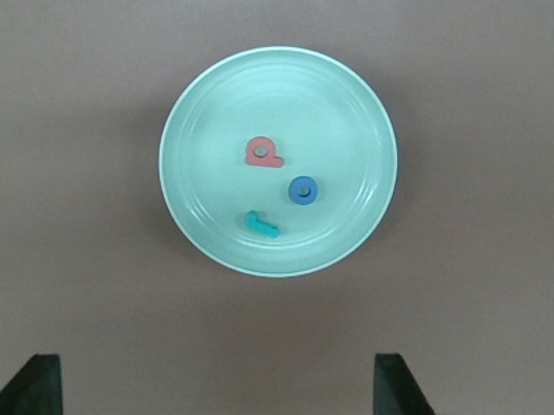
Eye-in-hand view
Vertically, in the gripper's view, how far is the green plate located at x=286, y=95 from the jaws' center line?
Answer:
9.3 centimeters up.
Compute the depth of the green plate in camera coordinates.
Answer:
About 45.2 centimeters.
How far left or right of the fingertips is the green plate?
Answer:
3.8 centimeters right.
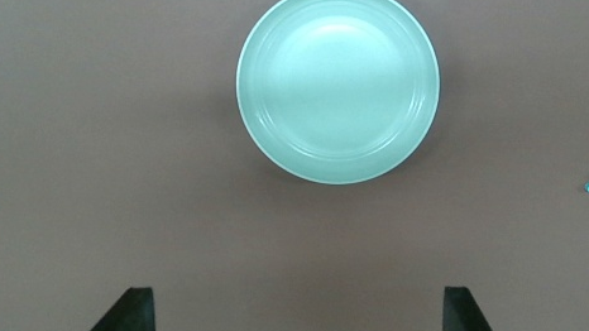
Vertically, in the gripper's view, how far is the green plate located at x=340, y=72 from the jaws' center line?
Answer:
7.3 centimeters up.
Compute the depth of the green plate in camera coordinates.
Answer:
About 49.3 centimeters.
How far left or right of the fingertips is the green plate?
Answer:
1.9 centimeters right.
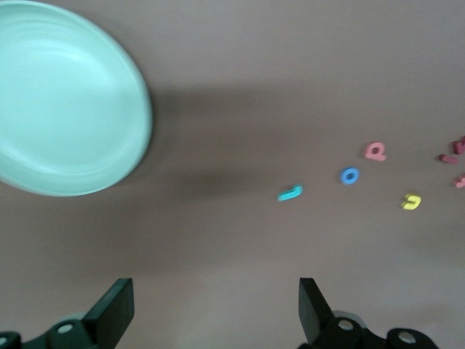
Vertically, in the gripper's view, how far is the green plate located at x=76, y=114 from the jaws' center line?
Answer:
12.0 centimeters up.
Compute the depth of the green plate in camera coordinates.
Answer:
About 31.6 centimeters.
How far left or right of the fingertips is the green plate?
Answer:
16.9 centimeters left.
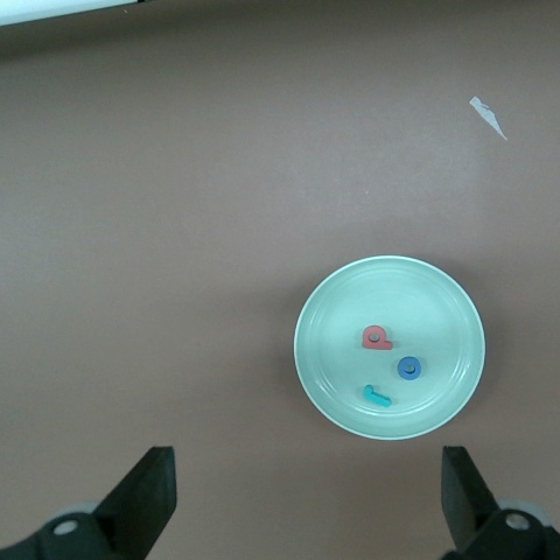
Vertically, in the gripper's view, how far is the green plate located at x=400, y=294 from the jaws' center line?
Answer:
2.4 centimeters up.
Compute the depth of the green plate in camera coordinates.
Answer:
About 48.0 centimeters.
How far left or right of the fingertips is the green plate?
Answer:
7.6 centimeters right.
